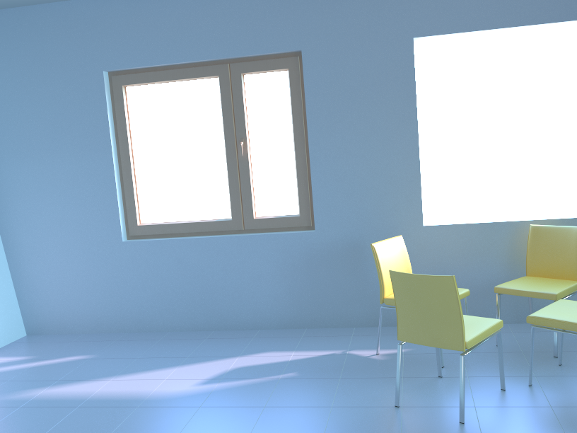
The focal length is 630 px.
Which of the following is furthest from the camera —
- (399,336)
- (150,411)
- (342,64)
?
(342,64)

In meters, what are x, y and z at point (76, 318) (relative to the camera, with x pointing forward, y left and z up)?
(4.92, 1.66, -0.79)

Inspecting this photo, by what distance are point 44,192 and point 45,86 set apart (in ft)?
2.60

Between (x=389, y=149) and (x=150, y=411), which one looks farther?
(x=389, y=149)

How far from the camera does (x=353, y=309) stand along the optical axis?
14.7 ft

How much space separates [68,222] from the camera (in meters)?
4.82

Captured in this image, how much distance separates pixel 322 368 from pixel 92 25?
9.64 feet

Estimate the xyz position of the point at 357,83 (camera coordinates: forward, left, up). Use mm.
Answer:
(4282, -470, 904)

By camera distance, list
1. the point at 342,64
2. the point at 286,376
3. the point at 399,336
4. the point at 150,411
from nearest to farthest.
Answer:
the point at 399,336, the point at 150,411, the point at 286,376, the point at 342,64

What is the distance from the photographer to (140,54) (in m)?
4.55

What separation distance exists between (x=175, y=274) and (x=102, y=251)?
594mm

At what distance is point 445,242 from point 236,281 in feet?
5.03

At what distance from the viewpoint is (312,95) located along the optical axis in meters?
4.35

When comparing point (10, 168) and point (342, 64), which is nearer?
point (342, 64)

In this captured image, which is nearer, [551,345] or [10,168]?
[551,345]

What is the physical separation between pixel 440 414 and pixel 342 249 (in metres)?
1.66

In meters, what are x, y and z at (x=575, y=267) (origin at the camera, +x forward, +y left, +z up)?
(3.83, -1.76, -0.31)

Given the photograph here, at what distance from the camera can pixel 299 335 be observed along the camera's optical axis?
4436 millimetres

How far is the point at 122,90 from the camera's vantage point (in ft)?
15.3

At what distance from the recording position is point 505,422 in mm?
2853

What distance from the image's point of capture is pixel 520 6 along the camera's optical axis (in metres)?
4.03

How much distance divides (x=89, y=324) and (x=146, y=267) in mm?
678

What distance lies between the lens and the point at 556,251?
393cm
